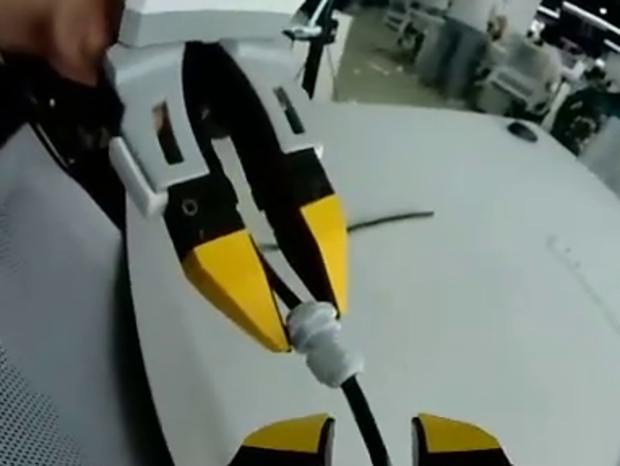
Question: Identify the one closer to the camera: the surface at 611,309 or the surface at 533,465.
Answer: The surface at 533,465.

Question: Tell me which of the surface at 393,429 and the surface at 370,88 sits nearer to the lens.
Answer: The surface at 393,429.

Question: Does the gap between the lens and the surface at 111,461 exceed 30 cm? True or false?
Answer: False.

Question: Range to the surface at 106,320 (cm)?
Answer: Approximately 26.3 cm.

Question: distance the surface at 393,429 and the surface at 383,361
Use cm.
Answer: Approximately 6.3 cm.

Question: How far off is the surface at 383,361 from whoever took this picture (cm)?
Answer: Approximately 28.2 cm.

